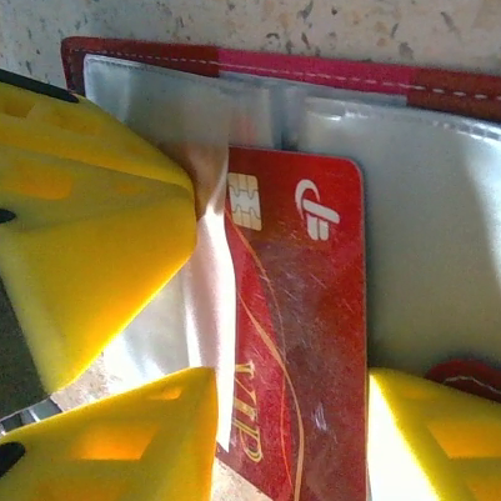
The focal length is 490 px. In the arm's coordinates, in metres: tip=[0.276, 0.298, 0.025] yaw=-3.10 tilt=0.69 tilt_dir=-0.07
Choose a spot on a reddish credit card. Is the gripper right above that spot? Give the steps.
Reddish credit card: at (296, 204)
Where the gripper would land: (320, 362)
Error right in the picture ≈ -0.006 m
Error up in the picture ≈ 0.033 m
Picture right, in the arm's axes = (cos(yaw), sin(yaw)) = (cos(-3.10), sin(-3.10)) = (-0.999, -0.042)
Picture up, in the arm's axes = (-sin(yaw), cos(yaw)) = (0.042, -0.999)
Move = error right · picture right + error up · picture up = -0.006 · (-0.999, -0.042) + 0.033 · (0.042, -0.999) = (0.007, -0.033) m
Target = tip + move = (0.276, 0.298) + (0.007, -0.033) = (0.283, 0.265) m
Distance to move = √(0.007² + (-0.033)²) = 0.034 m
Lined up (within 0.02 m)? 0.034 ≥ 0.02, so no
